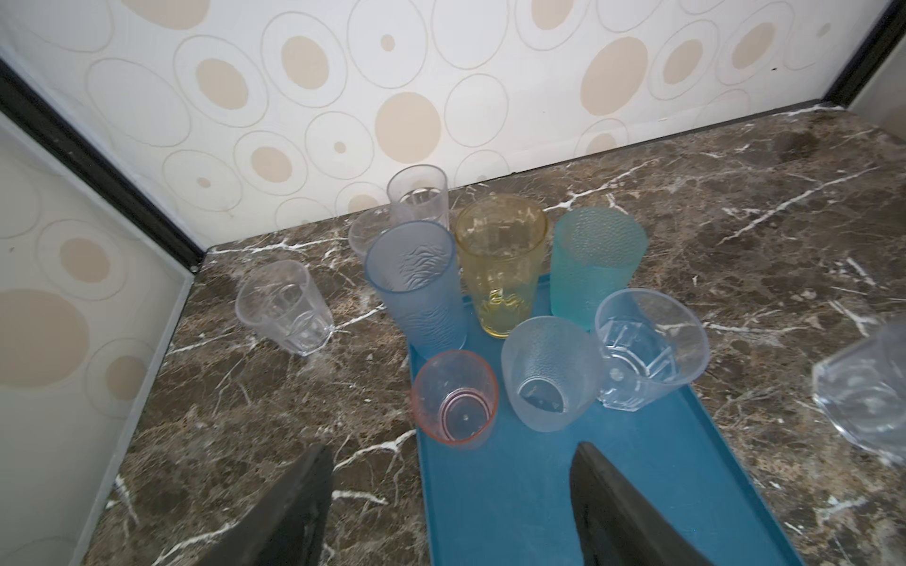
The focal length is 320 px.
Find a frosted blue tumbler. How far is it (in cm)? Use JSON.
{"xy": [410, 260], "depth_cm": 31.6}
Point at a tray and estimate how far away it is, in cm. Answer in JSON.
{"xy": [498, 508], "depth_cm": 28.1}
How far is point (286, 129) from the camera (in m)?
0.473
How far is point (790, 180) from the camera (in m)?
0.454
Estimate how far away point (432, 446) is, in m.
0.319
